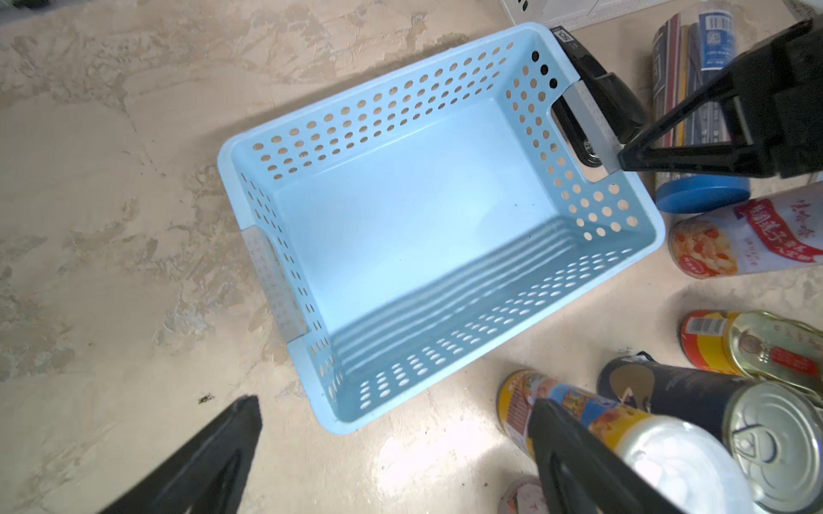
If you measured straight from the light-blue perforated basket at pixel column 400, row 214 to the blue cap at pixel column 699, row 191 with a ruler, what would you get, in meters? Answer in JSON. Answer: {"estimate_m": 0.291}
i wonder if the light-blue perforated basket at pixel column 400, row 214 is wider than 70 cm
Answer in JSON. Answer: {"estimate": false}
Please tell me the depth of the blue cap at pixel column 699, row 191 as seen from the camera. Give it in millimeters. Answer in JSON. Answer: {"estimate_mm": 278}
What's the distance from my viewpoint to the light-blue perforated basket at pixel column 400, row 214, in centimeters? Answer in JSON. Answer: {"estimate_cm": 29.4}
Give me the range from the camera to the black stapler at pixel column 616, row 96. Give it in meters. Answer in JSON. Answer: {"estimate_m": 0.284}
